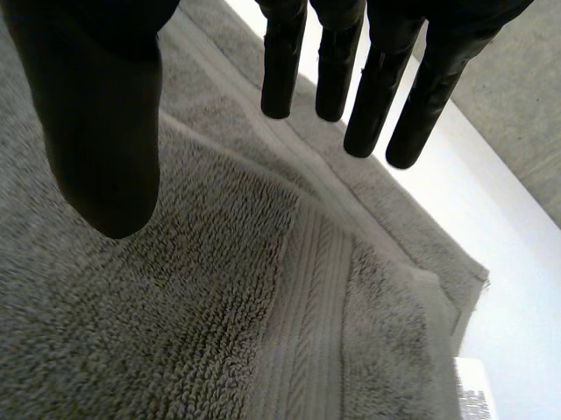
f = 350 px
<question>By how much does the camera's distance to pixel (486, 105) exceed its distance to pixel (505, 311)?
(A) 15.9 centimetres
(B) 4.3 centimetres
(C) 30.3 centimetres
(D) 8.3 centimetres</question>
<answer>C</answer>
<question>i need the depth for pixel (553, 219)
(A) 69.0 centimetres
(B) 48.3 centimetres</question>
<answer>B</answer>
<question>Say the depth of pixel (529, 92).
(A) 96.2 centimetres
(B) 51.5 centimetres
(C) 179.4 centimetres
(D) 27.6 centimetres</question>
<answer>B</answer>
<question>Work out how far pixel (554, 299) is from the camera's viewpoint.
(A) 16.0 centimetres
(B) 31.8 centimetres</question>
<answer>B</answer>
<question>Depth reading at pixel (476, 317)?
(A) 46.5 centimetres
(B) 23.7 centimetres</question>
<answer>B</answer>
